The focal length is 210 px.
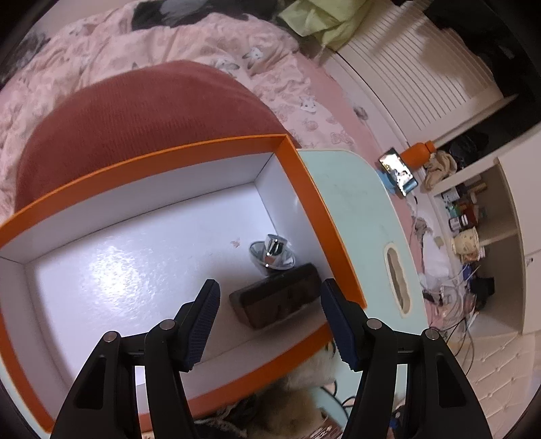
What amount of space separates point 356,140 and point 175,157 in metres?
0.636

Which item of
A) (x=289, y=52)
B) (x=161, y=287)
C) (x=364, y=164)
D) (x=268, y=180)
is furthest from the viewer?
(x=289, y=52)

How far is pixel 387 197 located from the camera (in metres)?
0.267

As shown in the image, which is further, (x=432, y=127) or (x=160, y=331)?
(x=432, y=127)

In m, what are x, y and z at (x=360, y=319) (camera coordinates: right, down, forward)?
(0.038, 0.038, 0.076)

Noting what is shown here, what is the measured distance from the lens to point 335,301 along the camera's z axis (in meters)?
0.090

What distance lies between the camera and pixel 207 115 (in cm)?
17.0

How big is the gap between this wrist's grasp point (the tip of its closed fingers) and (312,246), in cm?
4.0

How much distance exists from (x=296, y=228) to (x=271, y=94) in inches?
17.23

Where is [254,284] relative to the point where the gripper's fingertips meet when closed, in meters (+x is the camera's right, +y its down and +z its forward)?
(-0.011, 0.003, 0.009)

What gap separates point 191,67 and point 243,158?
0.208 metres

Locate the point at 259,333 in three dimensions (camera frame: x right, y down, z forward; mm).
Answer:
(-9, 82, 150)

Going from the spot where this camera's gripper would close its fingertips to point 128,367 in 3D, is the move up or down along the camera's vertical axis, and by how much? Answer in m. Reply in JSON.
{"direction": "down", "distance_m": 0.020}

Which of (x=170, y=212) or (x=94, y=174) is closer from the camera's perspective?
(x=94, y=174)

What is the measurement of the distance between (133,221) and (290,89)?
0.502 metres

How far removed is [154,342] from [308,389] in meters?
0.128

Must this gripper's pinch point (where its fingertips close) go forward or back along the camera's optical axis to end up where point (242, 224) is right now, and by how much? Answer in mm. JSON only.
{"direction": "forward", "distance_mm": 38}

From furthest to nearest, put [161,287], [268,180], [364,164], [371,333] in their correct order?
[364,164]
[268,180]
[161,287]
[371,333]

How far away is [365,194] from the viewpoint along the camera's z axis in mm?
245

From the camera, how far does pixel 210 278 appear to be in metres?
0.147

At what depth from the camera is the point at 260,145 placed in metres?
0.132

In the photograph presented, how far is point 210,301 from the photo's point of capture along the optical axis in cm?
9.7

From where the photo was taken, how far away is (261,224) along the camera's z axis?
0.574 ft

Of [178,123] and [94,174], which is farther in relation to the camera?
[178,123]

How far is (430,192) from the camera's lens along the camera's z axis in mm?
562

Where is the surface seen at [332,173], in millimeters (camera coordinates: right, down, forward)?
(73, -66, 231)

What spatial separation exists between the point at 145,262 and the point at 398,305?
0.918 feet
